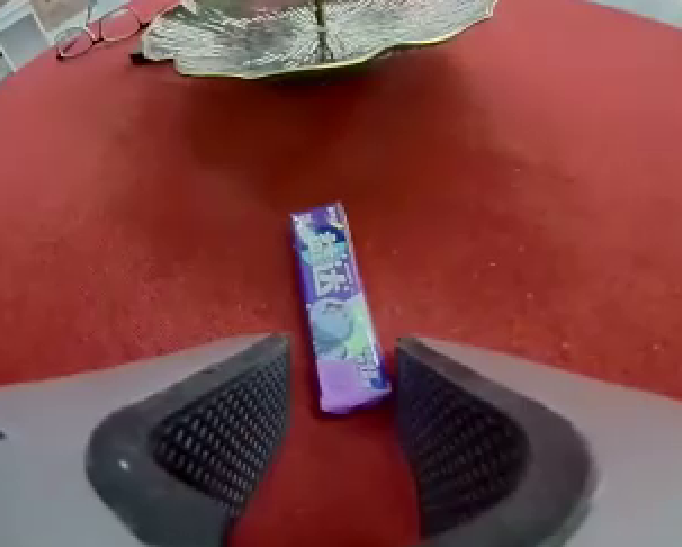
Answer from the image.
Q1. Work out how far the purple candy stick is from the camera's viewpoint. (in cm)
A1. Roughly 11.8 cm.

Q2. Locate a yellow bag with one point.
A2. There isn't a yellow bag in this view.

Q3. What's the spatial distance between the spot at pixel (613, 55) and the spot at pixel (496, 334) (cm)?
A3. Roughly 24.6 cm.

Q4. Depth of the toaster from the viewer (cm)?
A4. I don't see a toaster.

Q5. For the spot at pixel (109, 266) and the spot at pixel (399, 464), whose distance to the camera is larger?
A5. The spot at pixel (109, 266).

